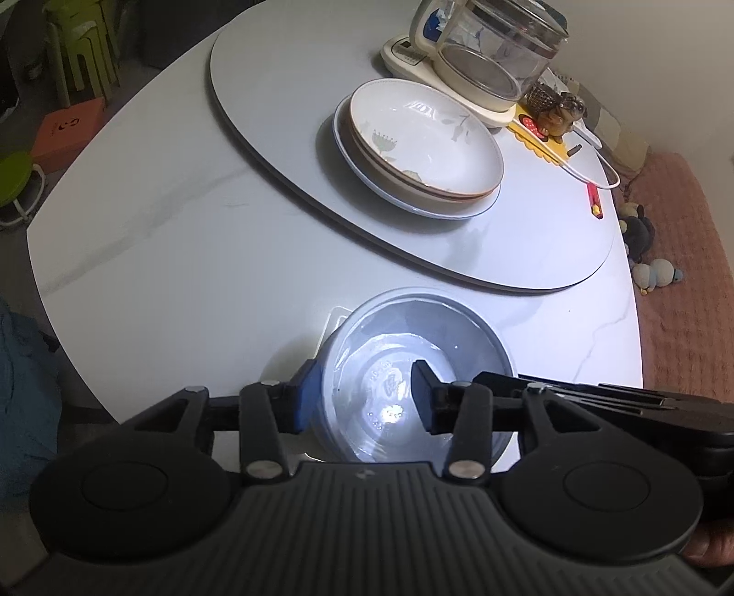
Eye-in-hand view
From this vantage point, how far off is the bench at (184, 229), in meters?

0.291 m

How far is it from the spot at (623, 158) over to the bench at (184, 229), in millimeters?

2049 mm

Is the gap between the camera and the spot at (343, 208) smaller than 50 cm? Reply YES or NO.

YES

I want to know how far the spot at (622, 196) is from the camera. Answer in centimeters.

144.6 cm

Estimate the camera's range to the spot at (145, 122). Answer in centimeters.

32.2 cm

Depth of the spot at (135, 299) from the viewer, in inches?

9.9 in

